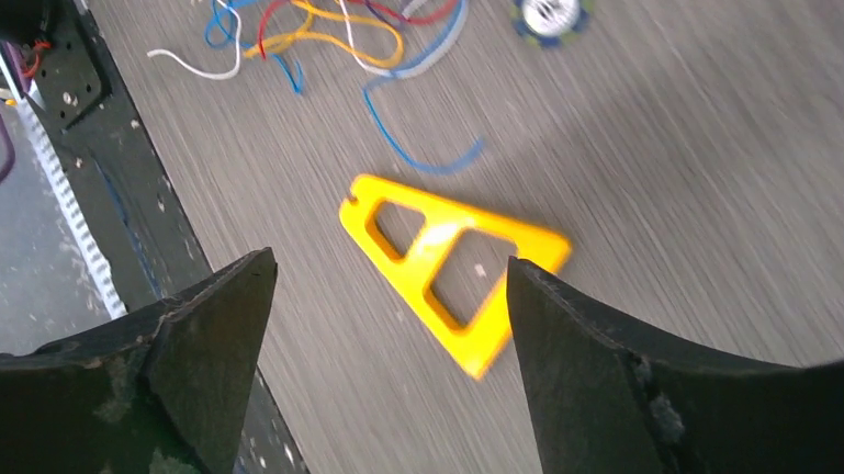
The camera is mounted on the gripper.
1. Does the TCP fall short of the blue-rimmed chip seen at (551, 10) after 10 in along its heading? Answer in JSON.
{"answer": false}
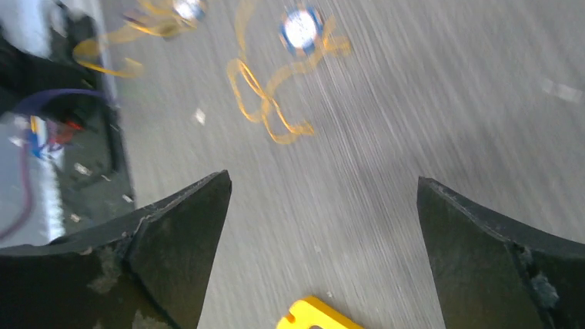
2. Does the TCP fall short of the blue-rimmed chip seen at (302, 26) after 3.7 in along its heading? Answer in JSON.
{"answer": true}
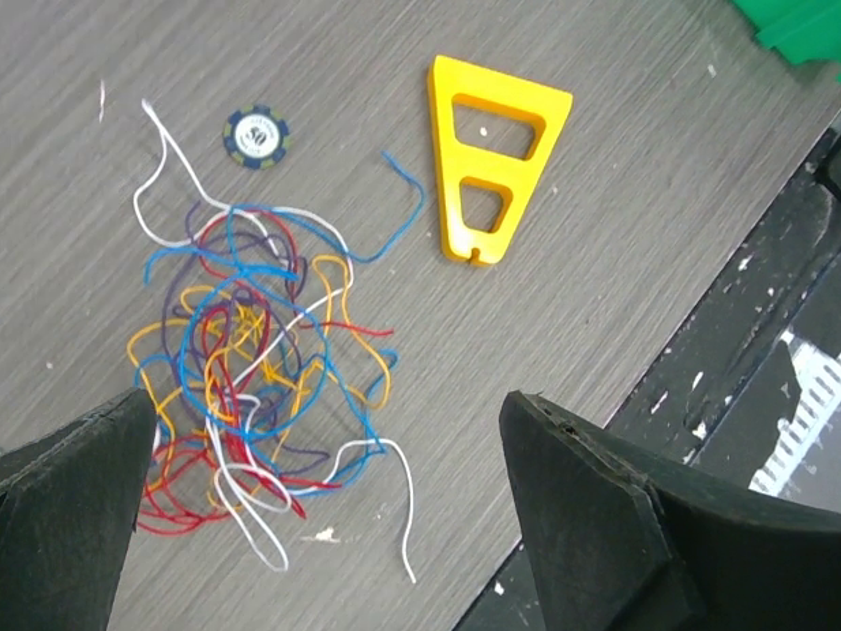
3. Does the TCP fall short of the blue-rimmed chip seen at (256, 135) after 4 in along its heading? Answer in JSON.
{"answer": true}
